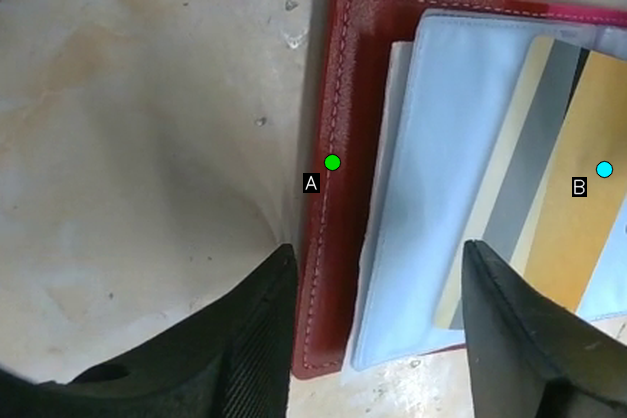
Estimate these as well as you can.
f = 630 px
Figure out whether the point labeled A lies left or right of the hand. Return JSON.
{"value": "left"}
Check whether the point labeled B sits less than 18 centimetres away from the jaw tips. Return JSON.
{"value": true}
